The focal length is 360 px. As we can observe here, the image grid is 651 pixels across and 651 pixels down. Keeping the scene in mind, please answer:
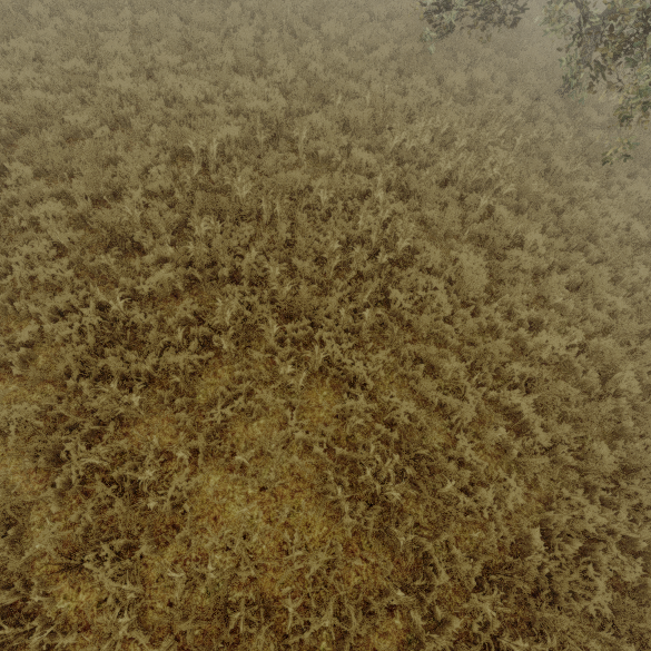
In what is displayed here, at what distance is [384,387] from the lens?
5.93 m

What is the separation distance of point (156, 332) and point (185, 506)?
2511mm

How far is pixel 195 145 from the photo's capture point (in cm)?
754

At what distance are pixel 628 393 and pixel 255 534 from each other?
6.61 meters

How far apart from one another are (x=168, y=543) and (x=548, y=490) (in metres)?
5.48

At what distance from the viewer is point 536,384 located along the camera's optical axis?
19.5 ft

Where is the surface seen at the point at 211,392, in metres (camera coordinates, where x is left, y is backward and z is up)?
(1.75, -5.56, -1.04)

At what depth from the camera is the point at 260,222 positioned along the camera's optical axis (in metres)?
7.17

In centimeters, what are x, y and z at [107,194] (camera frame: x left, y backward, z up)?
(425, -704, 256)

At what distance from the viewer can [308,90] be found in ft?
31.9

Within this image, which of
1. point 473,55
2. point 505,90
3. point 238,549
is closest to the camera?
point 238,549

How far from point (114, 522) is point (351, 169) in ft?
25.6

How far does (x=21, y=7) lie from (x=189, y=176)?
8.58 m

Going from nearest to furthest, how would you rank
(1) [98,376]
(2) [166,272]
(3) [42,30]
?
(1) [98,376] < (2) [166,272] < (3) [42,30]

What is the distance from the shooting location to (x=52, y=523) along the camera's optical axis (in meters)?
4.51

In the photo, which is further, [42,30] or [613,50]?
[42,30]

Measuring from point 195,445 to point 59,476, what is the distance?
1.77 m

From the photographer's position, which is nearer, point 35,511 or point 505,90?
point 35,511

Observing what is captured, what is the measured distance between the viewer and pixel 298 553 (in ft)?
13.8

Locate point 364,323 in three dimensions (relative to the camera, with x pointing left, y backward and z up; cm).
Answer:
(-69, -626, 4)

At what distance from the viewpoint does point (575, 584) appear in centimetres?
449

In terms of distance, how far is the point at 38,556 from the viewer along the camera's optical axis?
4.33 meters
